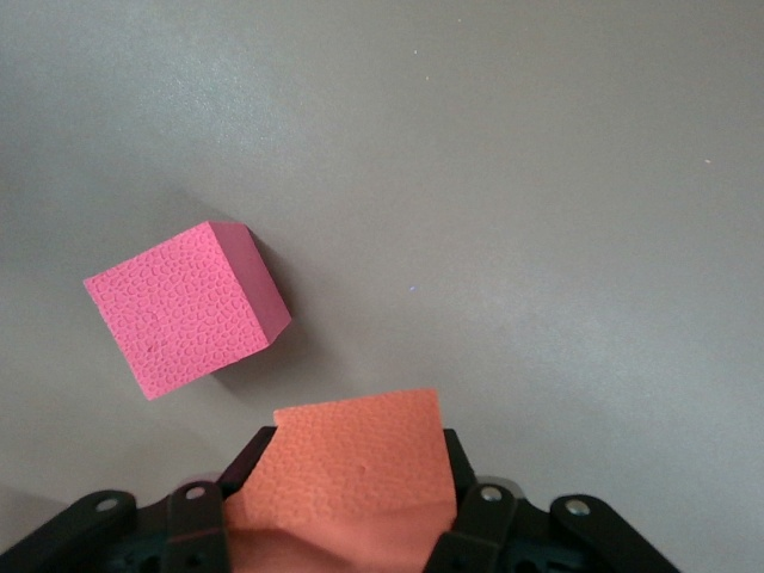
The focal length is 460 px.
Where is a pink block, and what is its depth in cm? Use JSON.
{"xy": [192, 305], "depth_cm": 19.8}
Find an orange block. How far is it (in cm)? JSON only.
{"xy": [351, 482], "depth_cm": 11.2}
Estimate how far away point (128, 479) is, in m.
0.270
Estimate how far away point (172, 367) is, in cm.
20.0
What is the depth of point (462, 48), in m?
0.247
